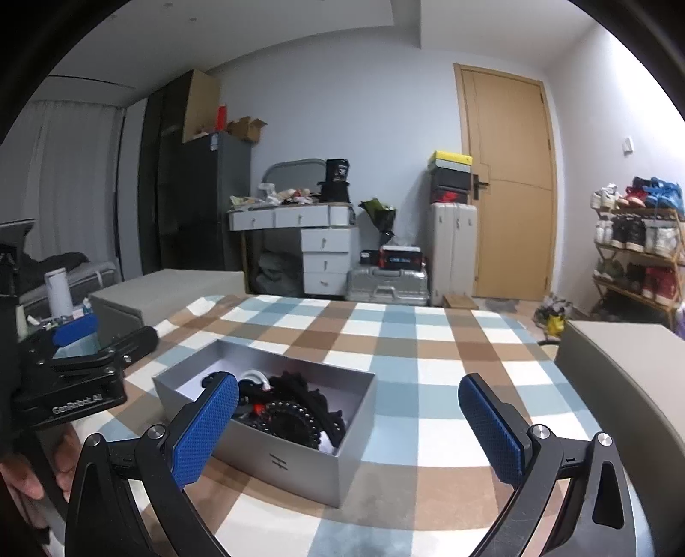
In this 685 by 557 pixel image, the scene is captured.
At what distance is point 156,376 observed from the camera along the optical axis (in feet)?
0.607

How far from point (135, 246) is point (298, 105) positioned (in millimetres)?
2256

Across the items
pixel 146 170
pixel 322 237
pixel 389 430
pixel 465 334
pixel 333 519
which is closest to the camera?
pixel 333 519

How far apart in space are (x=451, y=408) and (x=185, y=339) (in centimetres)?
43.2

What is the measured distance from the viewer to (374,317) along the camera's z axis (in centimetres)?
51.7

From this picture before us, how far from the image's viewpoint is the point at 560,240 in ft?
5.772

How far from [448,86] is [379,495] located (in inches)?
101.59

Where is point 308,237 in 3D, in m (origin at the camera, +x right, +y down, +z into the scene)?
(-0.286, -0.414, 1.767)

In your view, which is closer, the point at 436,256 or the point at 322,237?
the point at 436,256

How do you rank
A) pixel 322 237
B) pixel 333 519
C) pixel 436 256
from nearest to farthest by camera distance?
pixel 333 519 < pixel 436 256 < pixel 322 237

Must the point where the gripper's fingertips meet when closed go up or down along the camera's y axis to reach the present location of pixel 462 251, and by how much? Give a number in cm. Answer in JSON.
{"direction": "up", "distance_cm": 32.9}

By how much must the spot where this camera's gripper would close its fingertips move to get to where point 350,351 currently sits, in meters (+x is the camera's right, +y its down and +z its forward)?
(-0.001, 0.042, 0.254)

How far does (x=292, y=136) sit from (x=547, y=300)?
8.418 ft

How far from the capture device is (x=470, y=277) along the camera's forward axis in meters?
1.587

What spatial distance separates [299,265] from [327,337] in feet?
5.651

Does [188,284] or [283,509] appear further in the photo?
[188,284]

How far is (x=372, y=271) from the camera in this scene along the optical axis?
59.18 inches

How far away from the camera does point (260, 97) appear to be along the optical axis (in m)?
1.926

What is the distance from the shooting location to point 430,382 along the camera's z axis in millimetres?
302

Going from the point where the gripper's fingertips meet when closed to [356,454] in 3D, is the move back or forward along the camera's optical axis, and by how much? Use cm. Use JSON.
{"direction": "forward", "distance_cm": 4.1}

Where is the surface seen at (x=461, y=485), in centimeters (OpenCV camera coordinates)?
(8.7, 14.7, 15.6)

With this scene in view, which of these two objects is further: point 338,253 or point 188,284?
point 338,253

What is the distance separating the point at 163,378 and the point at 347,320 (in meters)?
0.357

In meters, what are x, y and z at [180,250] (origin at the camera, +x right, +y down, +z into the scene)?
(-1.541, -0.427, 2.015)

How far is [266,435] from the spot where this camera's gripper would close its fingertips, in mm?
72

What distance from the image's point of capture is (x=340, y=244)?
1.751 metres

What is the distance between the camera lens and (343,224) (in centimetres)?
175.0
